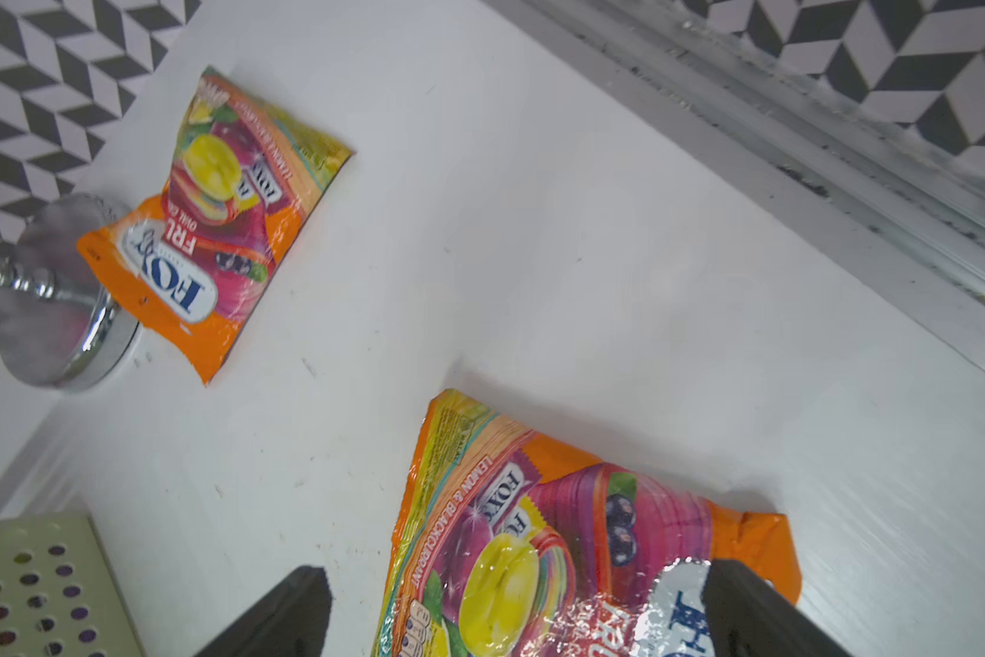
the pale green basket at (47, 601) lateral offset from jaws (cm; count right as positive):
-26.2
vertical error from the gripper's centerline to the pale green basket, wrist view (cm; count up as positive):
-13.5
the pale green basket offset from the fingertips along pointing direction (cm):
8.0
